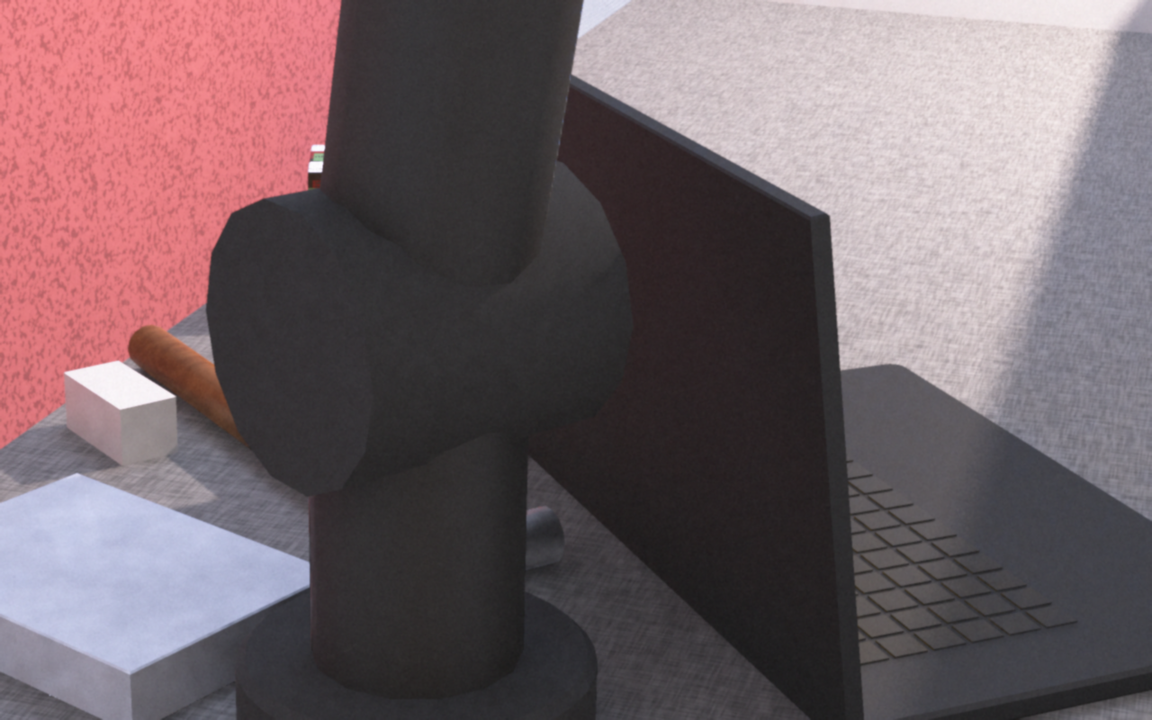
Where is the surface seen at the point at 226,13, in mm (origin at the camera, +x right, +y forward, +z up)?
(-333, 2155, 330)

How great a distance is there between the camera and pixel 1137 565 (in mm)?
1037

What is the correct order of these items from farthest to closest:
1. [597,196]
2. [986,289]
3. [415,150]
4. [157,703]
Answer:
[986,289], [597,196], [157,703], [415,150]

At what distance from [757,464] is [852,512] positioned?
0.20 meters

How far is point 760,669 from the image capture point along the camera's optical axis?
951 millimetres

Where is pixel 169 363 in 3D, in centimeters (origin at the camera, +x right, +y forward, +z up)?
(-21.9, 122.2, -0.2)

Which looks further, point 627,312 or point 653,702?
point 653,702

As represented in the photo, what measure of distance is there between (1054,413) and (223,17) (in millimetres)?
1140

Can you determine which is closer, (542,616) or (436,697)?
(436,697)

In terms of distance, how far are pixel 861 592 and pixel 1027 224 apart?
64.3 cm

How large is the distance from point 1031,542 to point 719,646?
176mm

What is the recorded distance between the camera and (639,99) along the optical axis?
189.6 cm

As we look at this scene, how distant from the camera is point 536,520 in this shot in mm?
1034

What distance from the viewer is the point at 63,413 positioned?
1206 mm

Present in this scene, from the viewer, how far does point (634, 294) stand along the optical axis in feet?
3.19

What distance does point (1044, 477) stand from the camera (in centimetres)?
113.1

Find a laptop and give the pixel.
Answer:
(763, 473)

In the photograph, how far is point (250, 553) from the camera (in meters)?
0.99
